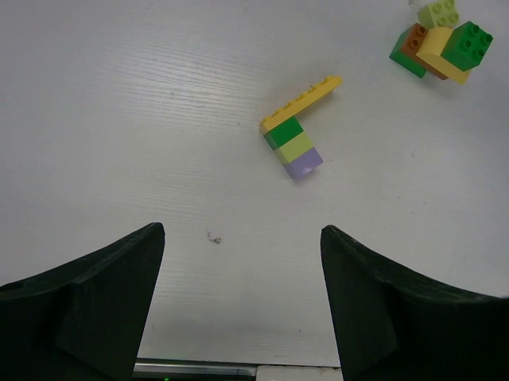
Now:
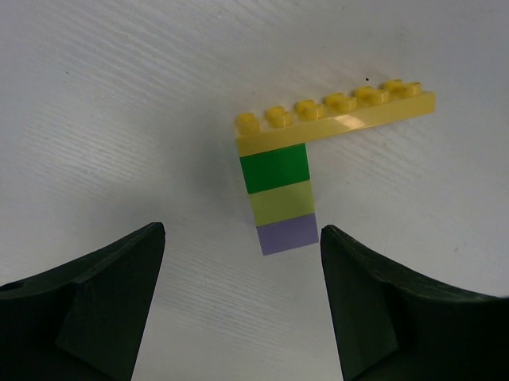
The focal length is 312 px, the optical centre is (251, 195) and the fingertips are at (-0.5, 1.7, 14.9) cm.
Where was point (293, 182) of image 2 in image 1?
[297, 134]
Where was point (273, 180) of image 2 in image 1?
[287, 136]
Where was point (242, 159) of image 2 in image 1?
[269, 132]
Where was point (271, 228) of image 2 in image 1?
[296, 162]
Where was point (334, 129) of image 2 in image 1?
[304, 104]
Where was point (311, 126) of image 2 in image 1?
[293, 106]
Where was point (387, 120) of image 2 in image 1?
[324, 92]
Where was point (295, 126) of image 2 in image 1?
[286, 109]
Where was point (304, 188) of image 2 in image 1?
[303, 136]
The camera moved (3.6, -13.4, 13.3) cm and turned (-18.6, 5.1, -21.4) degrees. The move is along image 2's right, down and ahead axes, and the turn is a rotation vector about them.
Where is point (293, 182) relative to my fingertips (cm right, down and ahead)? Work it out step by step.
In image 1: (297, 134)
Lens distortion: small
Without the rotation = (297, 134) rotated by (18.6, -5.1, 21.4) degrees = (314, 41)
Parallax in y = 41 - 182 = -141 px
Pixels from centre = 41 - 195 = -154 px
Depth = (focal length * move down - pixels from centre * move ahead) / parallax = (312 * (-13.4) - (-154) * 13.3) / (-141) = (-4180.8 - (-2048.2)) / (-141) = -2132.6 / (-141) = 15.1 cm
Right of the camera = (x - centre x) * depth / focal length = (293 - 251) * 15.1 / 312 = 2.0 cm
Down from the camera = (y - centre y) * depth / focal length = (182 - 195) * 15.1 / 312 = -0.6 cm
Offset = (right, down, depth) - fingertips = (2.0, -0.6, 15.1) - (-0.5, 1.7, 14.9) = (2.5, -2.3, 0.2) cm
Would the fingertips close on that exact spot? no
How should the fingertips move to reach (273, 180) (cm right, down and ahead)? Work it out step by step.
In image 1: (287, 136)
Lens distortion: small
Without the rotation = (287, 136) rotated by (18.6, -5.1, 21.4) degrees = (303, 39)
Parallax in y = 39 - 180 = -141 px
Pixels from centre = 39 - 195 = -156 px
Depth = (focal length * move down - pixels from centre * move ahead) / parallax = (312 * (-13.4) - (-156) * 13.3) / (-141) = (-4180.8 - (-2074.8)) / (-141) = -2106 / (-141) = 14.9 cm
Right of the camera = (x - centre x) * depth / focal length = (273 - 251) * 14.9 / 312 = 1.1 cm
Down from the camera = (y - centre y) * depth / focal length = (180 - 195) * 14.9 / 312 = -0.7 cm
Offset = (right, down, depth) - fingertips = (1.1, -0.7, 14.9) - (-0.5, 1.7, 14.9) = (1.6, -2.4, 0.0) cm
Would the fingertips close on that exact spot? no
